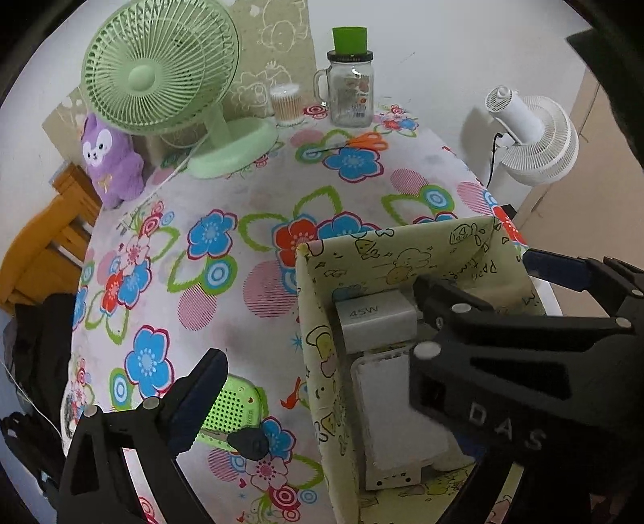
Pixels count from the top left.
How far off is point x=426, y=271 from whoever took this picture?
Answer:
192 millimeters
Point x=305, y=109 or point x=271, y=445, which one's closer?
Answer:
point x=271, y=445
how far point x=196, y=173 from point x=271, y=445
Answer:
413 millimeters
What's the depth to point x=196, y=173?
Answer:
356 millimeters
What is the depth value of point x=398, y=110?
Answer:
404 millimeters
how far away is point x=409, y=105 from the camera in this shot
Answer:
489 millimeters
What's the depth of point x=398, y=290 in this frame?
Answer:
209 millimeters
Estimate the distance that separates point x=398, y=110 and point x=305, y=109.
Answer:
194 millimeters
